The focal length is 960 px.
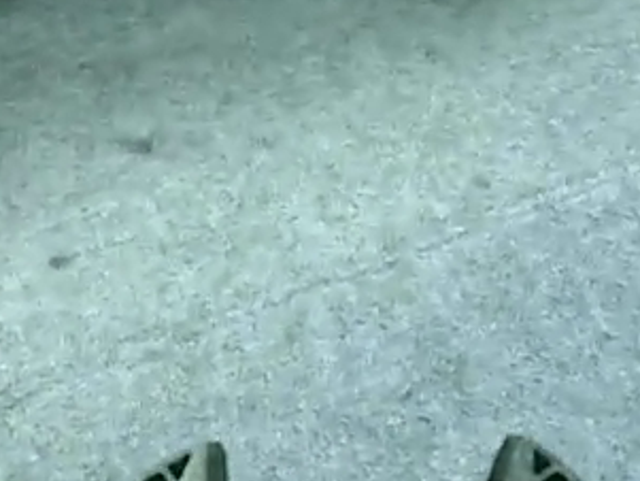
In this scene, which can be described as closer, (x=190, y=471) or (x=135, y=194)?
(x=190, y=471)

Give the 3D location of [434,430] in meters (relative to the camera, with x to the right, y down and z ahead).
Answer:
(0.038, 0.063, 0.315)

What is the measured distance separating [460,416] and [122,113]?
18.2 cm

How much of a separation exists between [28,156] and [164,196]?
0.055 m

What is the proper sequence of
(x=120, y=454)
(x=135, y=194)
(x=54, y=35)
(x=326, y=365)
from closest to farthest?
(x=120, y=454)
(x=326, y=365)
(x=135, y=194)
(x=54, y=35)

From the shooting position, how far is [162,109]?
395mm

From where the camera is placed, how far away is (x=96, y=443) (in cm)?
29.6

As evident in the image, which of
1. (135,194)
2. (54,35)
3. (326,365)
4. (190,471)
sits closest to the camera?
(190,471)

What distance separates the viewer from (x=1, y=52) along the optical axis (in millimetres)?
404

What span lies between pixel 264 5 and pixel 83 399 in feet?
0.719

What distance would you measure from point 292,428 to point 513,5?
0.858 ft

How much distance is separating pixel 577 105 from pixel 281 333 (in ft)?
0.611

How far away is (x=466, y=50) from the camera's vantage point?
447mm

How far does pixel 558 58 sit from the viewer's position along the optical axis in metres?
0.452

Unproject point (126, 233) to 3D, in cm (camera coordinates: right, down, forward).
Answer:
(-7.1, -0.3, 35.1)

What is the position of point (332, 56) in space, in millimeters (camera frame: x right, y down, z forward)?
(6, -82, 431)

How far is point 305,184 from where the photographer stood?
379mm

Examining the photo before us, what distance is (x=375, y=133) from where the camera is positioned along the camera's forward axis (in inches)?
15.88

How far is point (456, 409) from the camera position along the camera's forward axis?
32.1 cm

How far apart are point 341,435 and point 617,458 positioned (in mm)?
92

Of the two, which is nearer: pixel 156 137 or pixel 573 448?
pixel 573 448

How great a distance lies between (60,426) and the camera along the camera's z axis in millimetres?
298

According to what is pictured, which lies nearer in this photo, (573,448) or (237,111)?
(573,448)
